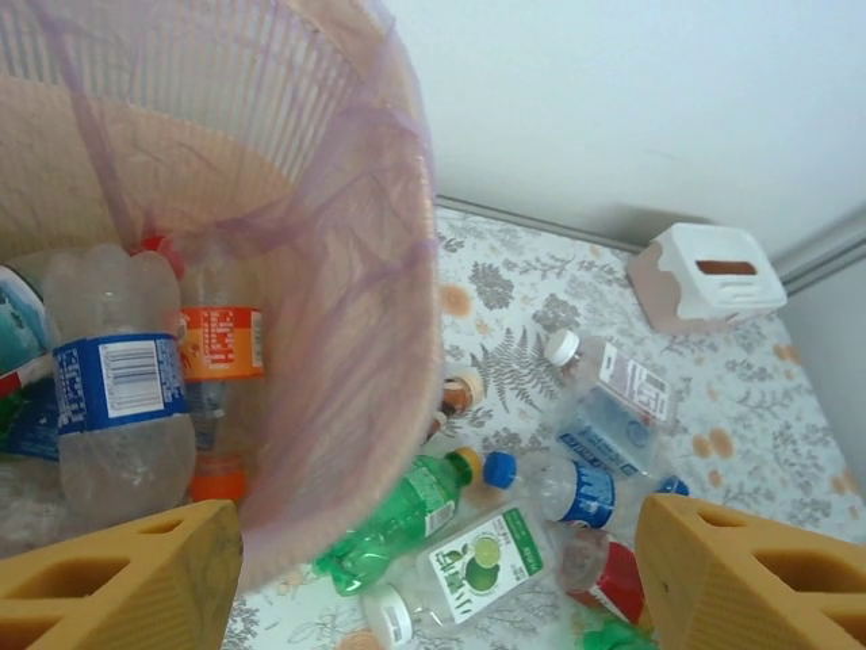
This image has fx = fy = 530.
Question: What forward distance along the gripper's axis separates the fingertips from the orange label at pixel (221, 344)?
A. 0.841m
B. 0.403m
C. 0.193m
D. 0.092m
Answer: C. 0.193m

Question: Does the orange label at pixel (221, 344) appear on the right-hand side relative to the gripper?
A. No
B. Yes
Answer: A. No

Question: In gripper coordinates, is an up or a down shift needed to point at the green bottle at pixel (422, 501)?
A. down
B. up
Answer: A. down

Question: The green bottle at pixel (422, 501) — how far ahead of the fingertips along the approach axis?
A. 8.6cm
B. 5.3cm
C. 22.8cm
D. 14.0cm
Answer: C. 22.8cm

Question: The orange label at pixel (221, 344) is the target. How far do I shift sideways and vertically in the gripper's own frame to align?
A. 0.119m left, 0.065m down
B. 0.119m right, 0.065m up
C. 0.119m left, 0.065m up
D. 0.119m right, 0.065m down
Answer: A. 0.119m left, 0.065m down

